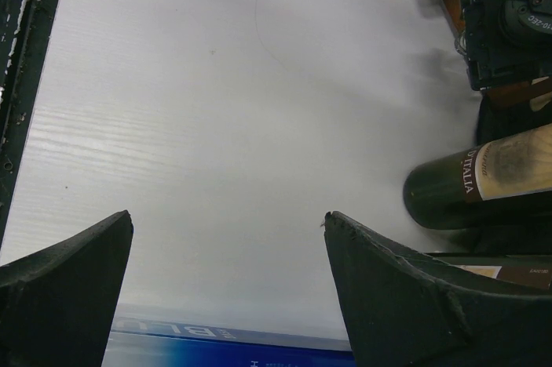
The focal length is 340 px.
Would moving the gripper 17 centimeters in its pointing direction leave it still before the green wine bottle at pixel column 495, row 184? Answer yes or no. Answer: No.
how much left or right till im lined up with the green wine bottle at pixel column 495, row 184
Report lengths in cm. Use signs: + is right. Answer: +21.4
